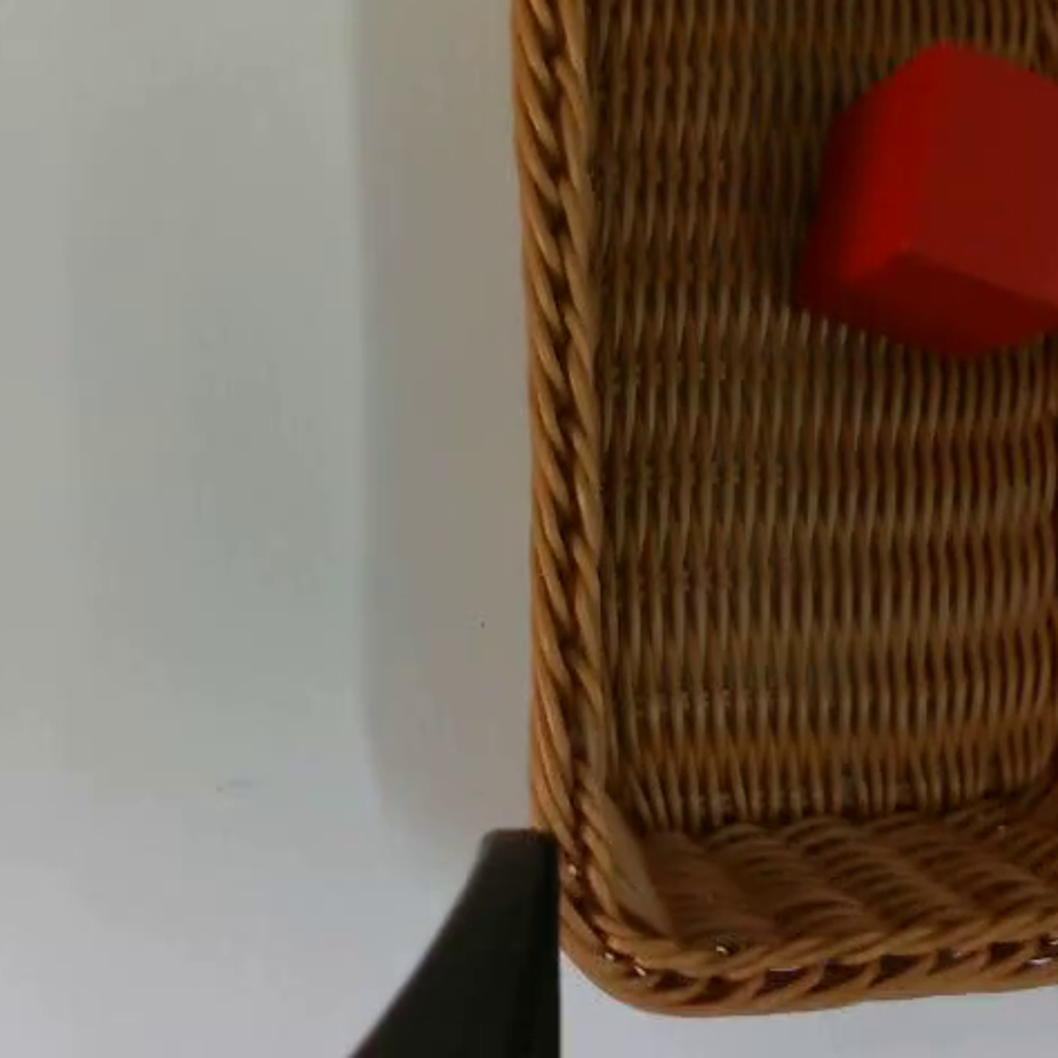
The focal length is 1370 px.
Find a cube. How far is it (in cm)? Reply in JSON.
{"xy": [951, 244], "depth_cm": 30.0}
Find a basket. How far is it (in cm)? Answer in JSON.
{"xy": [891, 617], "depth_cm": 35.0}
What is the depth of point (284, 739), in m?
0.322
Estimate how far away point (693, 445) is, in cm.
33.8
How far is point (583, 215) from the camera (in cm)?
28.1
